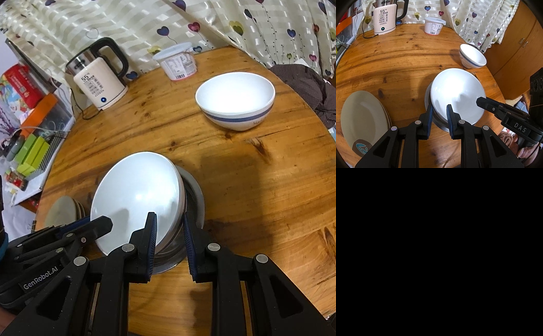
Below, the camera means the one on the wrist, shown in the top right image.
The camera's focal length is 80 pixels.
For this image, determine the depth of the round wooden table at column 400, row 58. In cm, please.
22.7

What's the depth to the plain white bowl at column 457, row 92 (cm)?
17.0

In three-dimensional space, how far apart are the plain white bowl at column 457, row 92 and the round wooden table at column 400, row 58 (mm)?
204

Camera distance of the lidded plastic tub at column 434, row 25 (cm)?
31.3

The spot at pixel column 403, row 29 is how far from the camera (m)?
0.344

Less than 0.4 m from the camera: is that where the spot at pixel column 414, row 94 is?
yes

